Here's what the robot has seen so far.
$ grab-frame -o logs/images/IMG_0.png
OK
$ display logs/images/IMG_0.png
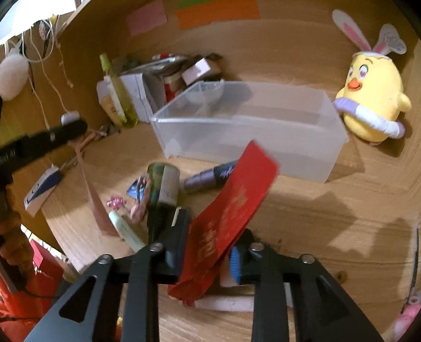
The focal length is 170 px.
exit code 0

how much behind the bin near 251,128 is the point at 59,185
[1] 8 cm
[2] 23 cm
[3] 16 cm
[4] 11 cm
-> [4] 11 cm
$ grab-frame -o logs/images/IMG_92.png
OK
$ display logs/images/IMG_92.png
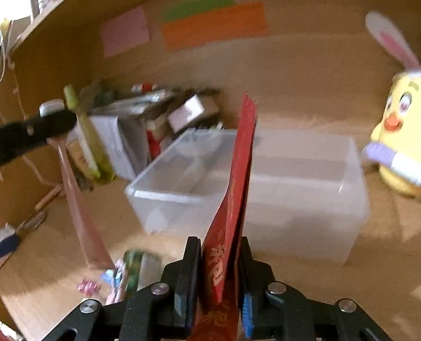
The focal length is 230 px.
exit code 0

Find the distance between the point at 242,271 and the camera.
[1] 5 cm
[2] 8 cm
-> [2] 8 cm
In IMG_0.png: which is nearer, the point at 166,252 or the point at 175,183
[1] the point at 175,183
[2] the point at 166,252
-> [2] the point at 166,252
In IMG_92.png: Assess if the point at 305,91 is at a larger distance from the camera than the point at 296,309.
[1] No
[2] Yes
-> [2] Yes
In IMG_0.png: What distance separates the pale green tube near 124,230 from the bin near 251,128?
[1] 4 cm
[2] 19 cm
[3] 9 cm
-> [2] 19 cm
